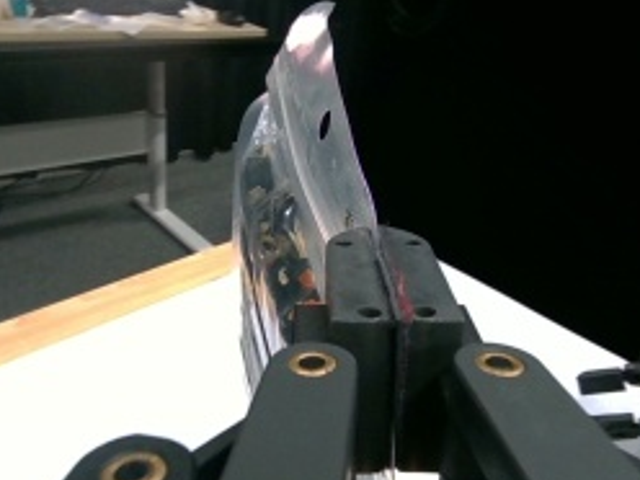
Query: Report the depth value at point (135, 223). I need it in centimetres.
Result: 202
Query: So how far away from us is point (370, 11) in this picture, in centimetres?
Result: 154
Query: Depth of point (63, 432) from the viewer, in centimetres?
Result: 45
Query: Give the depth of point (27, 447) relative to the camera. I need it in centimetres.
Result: 43
